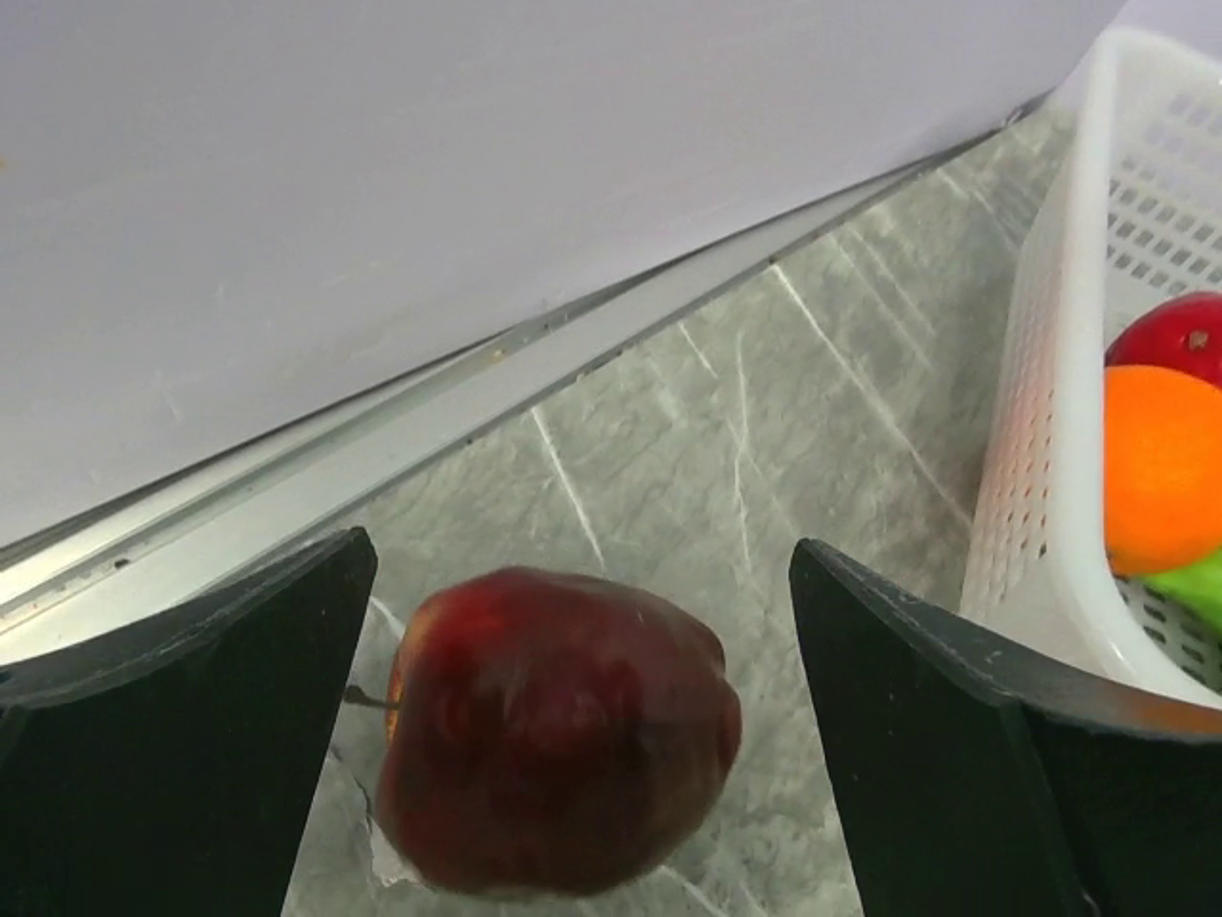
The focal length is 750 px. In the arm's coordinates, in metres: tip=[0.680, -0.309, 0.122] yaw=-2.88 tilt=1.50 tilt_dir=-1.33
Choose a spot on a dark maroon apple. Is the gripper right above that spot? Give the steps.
Dark maroon apple: at (552, 736)
Going straight down, the gripper lands at: (560, 598)
Offset right in the picture ≈ -0.001 m
Offset up in the picture ≈ -0.030 m
Picture right, in the arm's axes = (cos(yaw), sin(yaw)) = (cos(-2.88), sin(-2.88)) = (-0.966, -0.259)
Picture up, in the arm's axes = (-sin(yaw), cos(yaw)) = (0.259, -0.966)
Move = offset right · picture right + offset up · picture up = -0.001 · (-0.966, -0.259) + (-0.030) · (0.259, -0.966) = (-0.007, 0.029) m
Target = tip + move = (0.680, -0.309) + (-0.007, 0.029) = (0.673, -0.280) m
Length of the move = √((-0.007)² + 0.029²) = 0.030 m
Lined up (within 0.02 m)? 0.030 ≥ 0.02, so no
